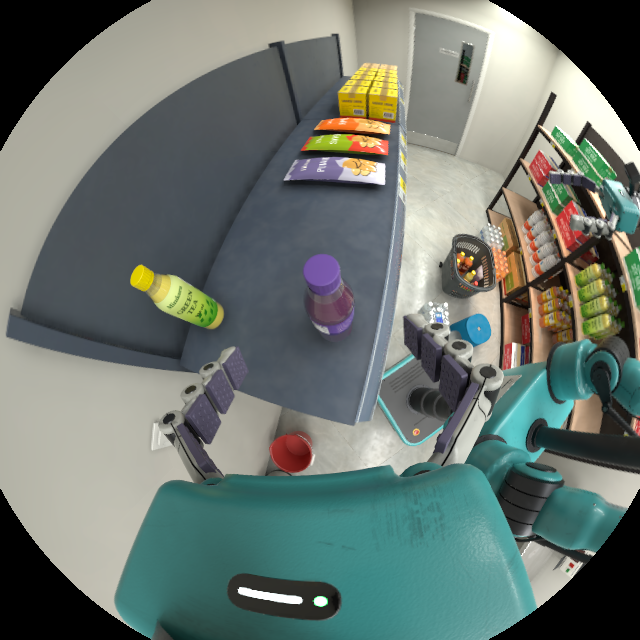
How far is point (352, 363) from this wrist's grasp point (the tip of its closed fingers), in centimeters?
24.3

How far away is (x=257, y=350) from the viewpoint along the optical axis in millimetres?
405

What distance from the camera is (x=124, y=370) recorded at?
1.022 feet

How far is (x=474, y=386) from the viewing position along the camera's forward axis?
2.58 inches

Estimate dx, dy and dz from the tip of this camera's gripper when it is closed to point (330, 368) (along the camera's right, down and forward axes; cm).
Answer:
(1.8, 6.8, 23.1)

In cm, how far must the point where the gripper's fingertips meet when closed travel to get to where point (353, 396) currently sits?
24.9

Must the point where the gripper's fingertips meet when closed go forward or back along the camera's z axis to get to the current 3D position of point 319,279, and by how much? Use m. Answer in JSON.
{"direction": "forward", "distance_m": 0.037}

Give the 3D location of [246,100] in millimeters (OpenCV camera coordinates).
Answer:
(-202, -604, 355)

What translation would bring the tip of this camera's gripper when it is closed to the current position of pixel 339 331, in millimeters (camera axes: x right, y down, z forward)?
(26, -2, 152)

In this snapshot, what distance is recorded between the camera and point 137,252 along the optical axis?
277mm

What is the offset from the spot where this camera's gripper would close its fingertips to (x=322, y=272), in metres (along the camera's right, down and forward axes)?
(0.001, -0.059, 0.038)

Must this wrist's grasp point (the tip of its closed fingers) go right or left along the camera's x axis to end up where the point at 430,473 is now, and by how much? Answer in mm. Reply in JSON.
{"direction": "right", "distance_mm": 22}

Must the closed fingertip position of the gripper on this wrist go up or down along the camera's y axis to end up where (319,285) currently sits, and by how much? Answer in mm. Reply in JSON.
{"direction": "up", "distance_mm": 47}

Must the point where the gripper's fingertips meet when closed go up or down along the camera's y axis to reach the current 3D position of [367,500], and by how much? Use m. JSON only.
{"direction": "down", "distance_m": 0.016}

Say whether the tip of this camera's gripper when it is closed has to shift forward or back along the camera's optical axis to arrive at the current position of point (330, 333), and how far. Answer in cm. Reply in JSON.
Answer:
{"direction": "forward", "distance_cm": 15.7}

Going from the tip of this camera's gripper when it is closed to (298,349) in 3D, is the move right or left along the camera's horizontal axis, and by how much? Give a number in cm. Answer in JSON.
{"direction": "left", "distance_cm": 4.0}

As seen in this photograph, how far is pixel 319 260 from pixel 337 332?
0.14 meters

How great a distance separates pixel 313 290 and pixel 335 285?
0.02 metres

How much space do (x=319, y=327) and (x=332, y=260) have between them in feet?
0.38

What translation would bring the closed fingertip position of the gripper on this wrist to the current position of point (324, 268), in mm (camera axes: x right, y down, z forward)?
(3, -63, 39)
